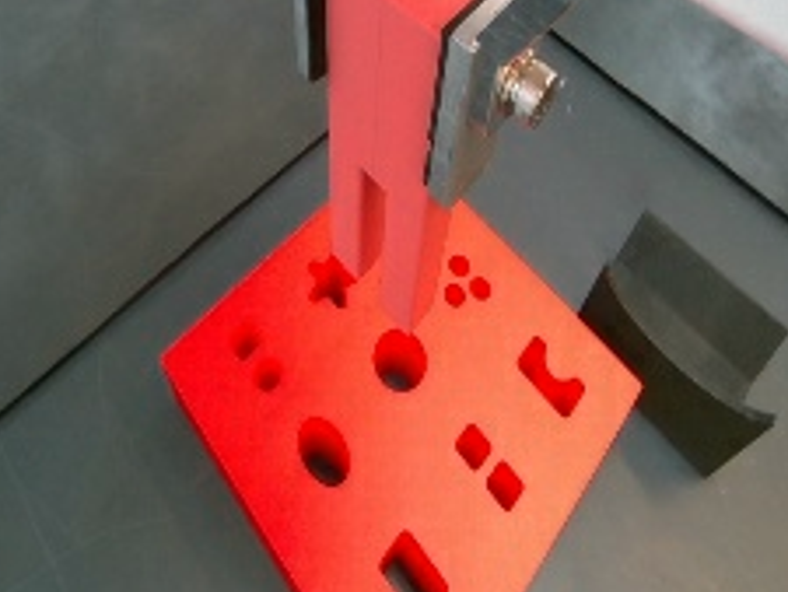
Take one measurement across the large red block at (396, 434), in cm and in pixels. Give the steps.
Real size ≈ 22.7 cm
Opposite edges: (274, 551), (549, 291)
Size in pixels = √((549 - 274)² + (551 - 291)²) = 378 px
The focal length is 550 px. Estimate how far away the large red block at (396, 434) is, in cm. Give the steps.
Distance = focal length · real size / size in pixels = 550 · 22.7 / 378 = 33.0 cm
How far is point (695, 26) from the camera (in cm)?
50.2
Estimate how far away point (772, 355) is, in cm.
40.8
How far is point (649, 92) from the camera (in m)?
0.557
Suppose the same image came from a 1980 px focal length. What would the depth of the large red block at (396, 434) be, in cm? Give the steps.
Distance = focal length · real size / size in pixels = 1980 · 22.7 / 378 = 118.9 cm
